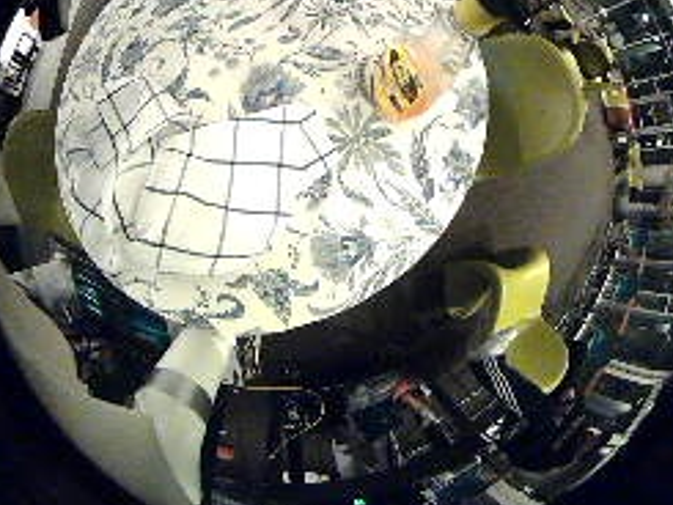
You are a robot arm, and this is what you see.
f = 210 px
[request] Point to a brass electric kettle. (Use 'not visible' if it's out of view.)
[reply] not visible
[request] Give me the depth of the spot at (223, 201).
[reply] 8.1 in.
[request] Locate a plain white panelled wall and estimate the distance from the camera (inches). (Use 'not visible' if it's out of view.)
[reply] not visible
[request] The spot at (407, 300) and the cloth located at (218, 196): which one is nearer to the camera? (Use 'not visible' if it's out of view.)
[reply] The cloth located at (218, 196).
[request] how far apart the spot at (438, 171) and the spot at (449, 177)
[reply] 0.9 in.
